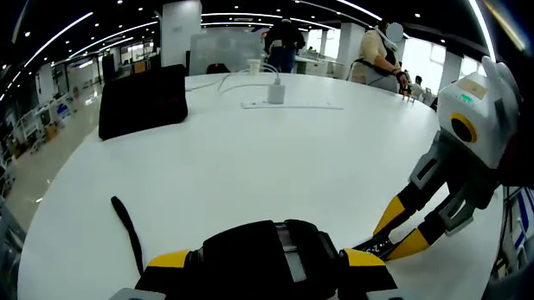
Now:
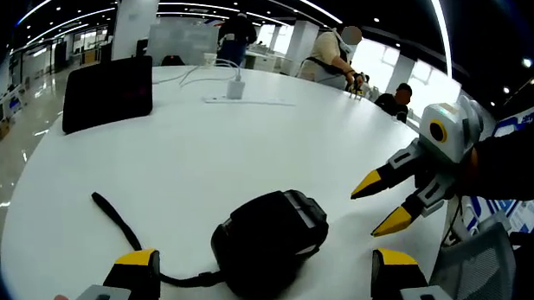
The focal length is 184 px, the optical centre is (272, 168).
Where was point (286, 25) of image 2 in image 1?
[332, 29]
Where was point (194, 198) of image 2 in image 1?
[209, 208]
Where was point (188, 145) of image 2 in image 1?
[216, 152]
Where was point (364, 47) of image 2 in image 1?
[412, 46]
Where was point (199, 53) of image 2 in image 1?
[245, 60]
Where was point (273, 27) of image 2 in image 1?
[320, 31]
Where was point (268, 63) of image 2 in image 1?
[320, 68]
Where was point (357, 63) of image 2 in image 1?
[407, 65]
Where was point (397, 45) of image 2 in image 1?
[442, 41]
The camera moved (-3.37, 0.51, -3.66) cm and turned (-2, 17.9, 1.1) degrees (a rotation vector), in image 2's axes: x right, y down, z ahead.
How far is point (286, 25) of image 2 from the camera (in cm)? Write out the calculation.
Same point in image 1: (332, 29)
Lens distortion: too large to triangulate
Depth ≈ 523.0 cm
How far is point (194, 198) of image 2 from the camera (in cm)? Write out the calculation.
Same point in image 1: (209, 208)
Lens distortion: too large to triangulate
Depth ≈ 20.2 cm
